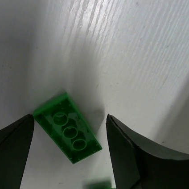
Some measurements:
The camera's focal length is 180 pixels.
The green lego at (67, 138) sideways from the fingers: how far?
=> Left: 0.2 centimeters.
